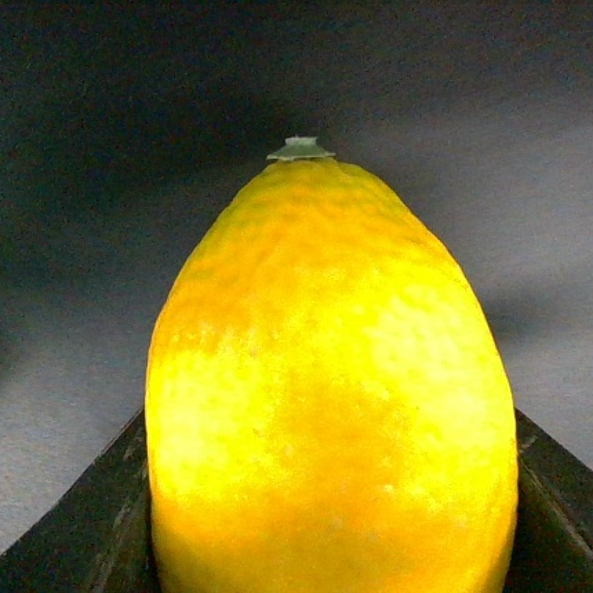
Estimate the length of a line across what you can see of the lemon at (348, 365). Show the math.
Actual size: about 4.7 cm
Opposite edges: (148, 365), (502, 365)
Apparent size = 502 - 148 = 354 px
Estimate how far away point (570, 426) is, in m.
0.140
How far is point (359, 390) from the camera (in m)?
0.063
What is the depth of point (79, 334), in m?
0.142
